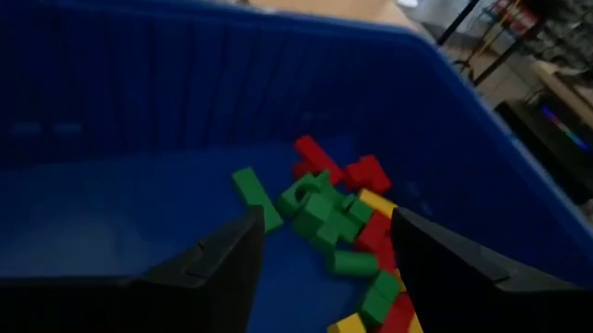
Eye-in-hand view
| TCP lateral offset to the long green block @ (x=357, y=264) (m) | right 0.059 |
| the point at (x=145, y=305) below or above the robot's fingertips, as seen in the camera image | below |
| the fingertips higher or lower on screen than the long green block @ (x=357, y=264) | higher |
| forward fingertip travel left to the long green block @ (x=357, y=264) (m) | 0.211 |
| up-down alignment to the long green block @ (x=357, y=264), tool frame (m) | down 0.188 |
